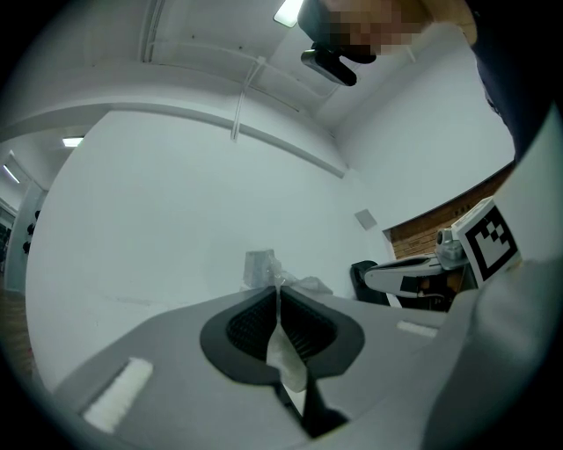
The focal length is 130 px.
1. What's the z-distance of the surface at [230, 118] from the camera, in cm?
77.6 cm
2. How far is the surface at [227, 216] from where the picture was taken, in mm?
583 mm
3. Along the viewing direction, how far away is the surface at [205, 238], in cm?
49.9 cm
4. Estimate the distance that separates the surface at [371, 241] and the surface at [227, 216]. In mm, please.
1356 mm
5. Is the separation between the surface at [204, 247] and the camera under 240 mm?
no
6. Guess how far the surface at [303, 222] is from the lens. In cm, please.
81.6 cm
